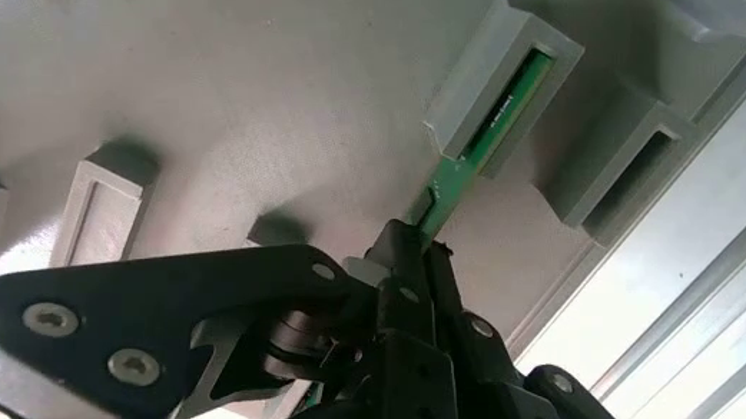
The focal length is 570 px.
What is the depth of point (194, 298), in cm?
9.2
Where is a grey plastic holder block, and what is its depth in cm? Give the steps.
Location: (511, 32)
Edge pixels: (448, 156), (543, 21)
Span in pixels = √((543 - 448)² + (156 - 21)²) = 165 px
Physical span ≈ 3.5 cm
Distance from the camera = focal length · physical span / span in pixels = 570 · 3.5 / 165 = 12.1 cm
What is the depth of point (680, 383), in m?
0.20
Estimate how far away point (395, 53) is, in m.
0.14
